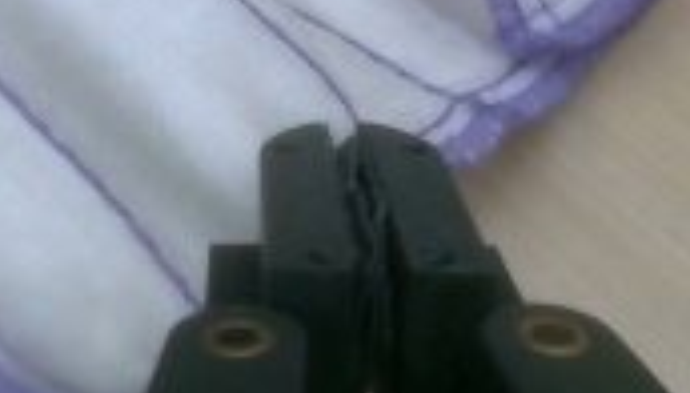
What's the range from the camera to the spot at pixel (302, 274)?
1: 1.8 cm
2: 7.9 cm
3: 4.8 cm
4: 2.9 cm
2: 7.9 cm
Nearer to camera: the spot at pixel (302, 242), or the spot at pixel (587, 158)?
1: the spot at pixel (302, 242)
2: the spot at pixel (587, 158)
1: the spot at pixel (302, 242)
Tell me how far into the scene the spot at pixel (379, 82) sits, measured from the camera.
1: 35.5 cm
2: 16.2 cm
2: 16.2 cm
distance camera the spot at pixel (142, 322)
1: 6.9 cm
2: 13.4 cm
2: 13.4 cm
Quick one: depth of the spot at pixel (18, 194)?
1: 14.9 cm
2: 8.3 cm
1: 14.9 cm
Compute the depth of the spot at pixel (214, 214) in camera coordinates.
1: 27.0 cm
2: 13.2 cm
2: 13.2 cm
